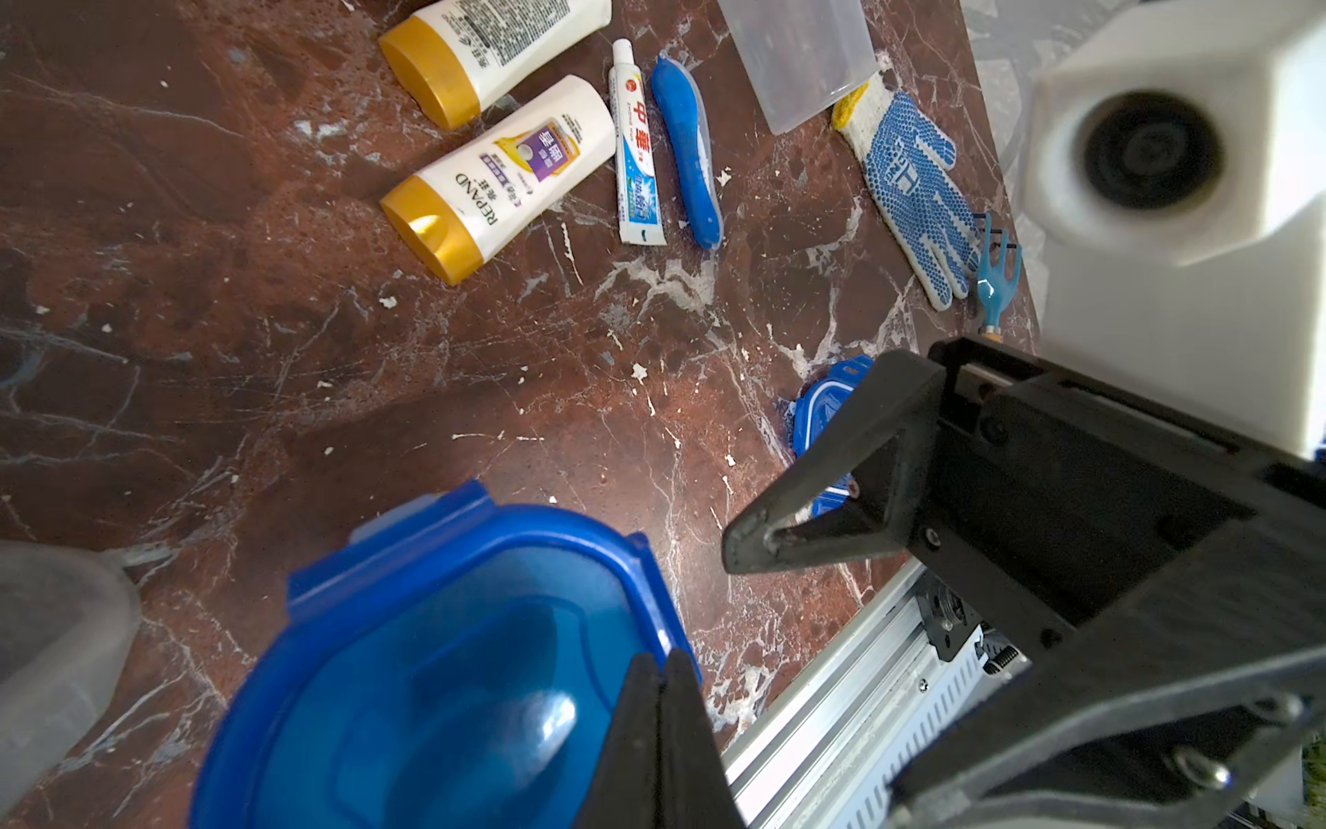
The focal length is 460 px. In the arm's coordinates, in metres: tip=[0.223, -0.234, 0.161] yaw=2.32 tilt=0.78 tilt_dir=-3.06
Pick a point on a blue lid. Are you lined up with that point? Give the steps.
Blue lid: pixel (822, 401)
Where the gripper would land if it went straight down: (496, 558)
Gap right in the image ≈ 0.225 m
Gap up in the image ≈ 0.086 m
Image right, in the arm's axes = (cos(yaw), sin(yaw)) = (cos(2.32), sin(2.32)) = (-0.681, 0.732)
Image up, in the arm's axes = (-sin(yaw), cos(yaw)) = (-0.732, -0.681)
Move = gap right · image right + gap up · image up = 0.225 · (-0.681, 0.732) + 0.086 · (-0.732, -0.681) = (-0.216, 0.106) m
New position = tip + move = (0.223, -0.234) + (-0.216, 0.106) = (0.007, -0.128) m
Distance to move = √((-0.216)² + 0.106²) = 0.241 m
Lined up (within 0.02 m)? 0.241 ≥ 0.02, so no
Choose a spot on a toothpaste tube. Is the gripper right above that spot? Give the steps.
Toothpaste tube: pixel (637, 185)
Where the gripper would land if it went straight down: (496, 558)
Gap right in the image ≈ 0.068 m
Gap up in the image ≈ 0.191 m
Image right, in the arm's axes = (cos(yaw), sin(yaw)) = (cos(2.32), sin(2.32)) = (-0.681, 0.732)
Image up, in the arm's axes = (-sin(yaw), cos(yaw)) = (-0.732, -0.681)
Move = gap right · image right + gap up · image up = 0.068 · (-0.681, 0.732) + 0.191 · (-0.732, -0.681) = (-0.186, -0.080) m
New position = tip + move = (0.223, -0.234) + (-0.186, -0.080) = (0.037, -0.314) m
Distance to move = √((-0.186)² + (-0.080)²) = 0.202 m
Lined up (within 0.02 m)? 0.202 ≥ 0.02, so no
